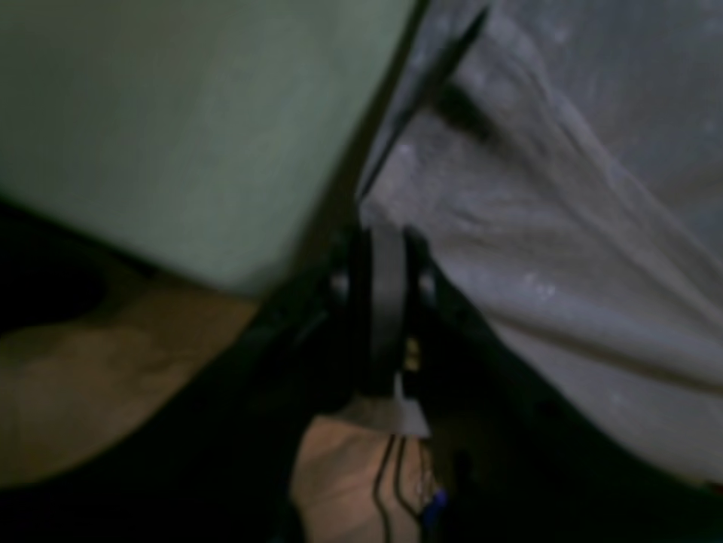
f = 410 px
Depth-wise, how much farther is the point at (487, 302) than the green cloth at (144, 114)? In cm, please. around 2.2 cm
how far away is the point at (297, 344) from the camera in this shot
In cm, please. around 7.9 cm
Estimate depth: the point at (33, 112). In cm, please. around 11.8 cm
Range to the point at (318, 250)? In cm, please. around 14.6 cm
